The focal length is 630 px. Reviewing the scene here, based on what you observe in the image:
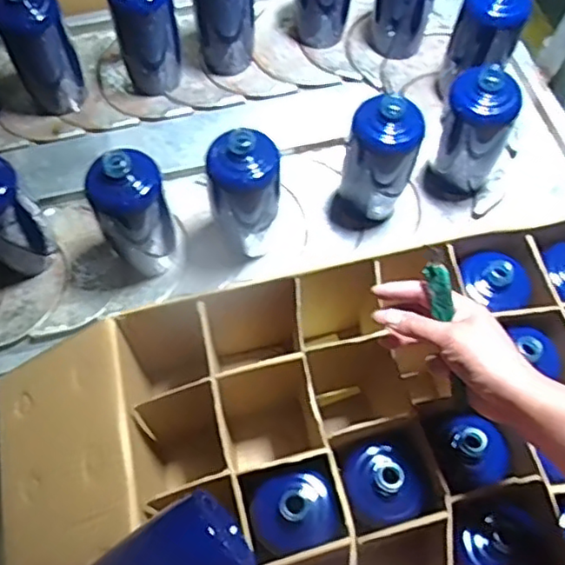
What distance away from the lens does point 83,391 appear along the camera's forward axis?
62.7 cm

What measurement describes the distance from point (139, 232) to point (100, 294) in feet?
0.360

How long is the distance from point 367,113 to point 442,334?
0.934 feet

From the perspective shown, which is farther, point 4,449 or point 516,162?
point 516,162

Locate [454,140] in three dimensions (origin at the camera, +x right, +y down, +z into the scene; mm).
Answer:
(220, -183, 809)

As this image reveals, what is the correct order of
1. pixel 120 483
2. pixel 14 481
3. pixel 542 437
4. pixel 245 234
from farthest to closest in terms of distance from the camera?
pixel 245 234
pixel 14 481
pixel 120 483
pixel 542 437

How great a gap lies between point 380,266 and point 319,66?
0.393m

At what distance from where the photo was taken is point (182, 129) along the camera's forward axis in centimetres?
84.2

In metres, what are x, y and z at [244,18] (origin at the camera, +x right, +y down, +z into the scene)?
(-0.053, -0.366, 0.859)

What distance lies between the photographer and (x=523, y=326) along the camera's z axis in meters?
0.662

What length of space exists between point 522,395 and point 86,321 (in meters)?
0.486

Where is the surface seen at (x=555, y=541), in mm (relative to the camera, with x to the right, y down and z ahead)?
(250, 237, 594)

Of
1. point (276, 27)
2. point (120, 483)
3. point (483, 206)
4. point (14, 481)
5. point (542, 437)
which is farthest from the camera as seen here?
point (276, 27)

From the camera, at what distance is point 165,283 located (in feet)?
2.487

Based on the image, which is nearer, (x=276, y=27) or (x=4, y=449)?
(x=4, y=449)

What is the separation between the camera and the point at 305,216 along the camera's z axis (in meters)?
0.834

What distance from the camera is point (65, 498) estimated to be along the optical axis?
604mm

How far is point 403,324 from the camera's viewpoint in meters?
0.521

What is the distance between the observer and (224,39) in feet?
2.886

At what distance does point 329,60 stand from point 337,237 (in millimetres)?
281

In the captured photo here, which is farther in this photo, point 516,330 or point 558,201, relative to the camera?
point 558,201

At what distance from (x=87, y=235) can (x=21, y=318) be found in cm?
12.5

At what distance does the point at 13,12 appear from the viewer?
73.9 cm
